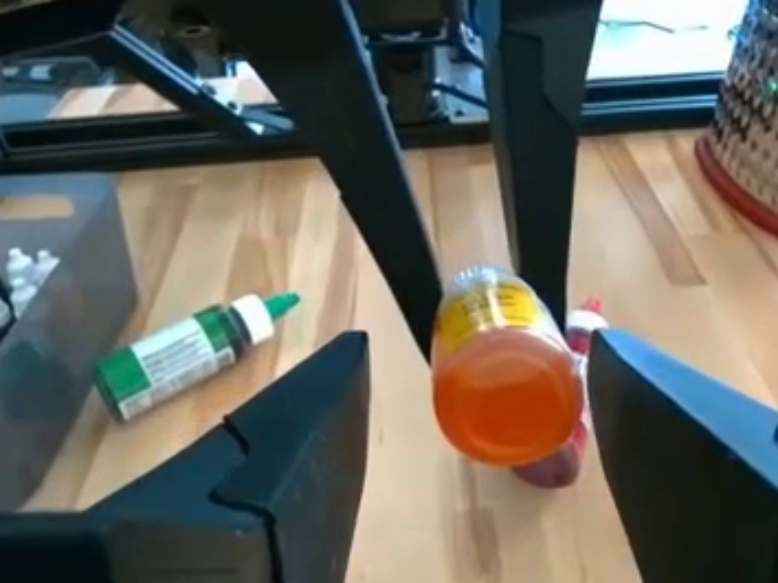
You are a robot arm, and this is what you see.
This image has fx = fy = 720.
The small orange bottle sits 0.020 metres from the gripper's fingertips.
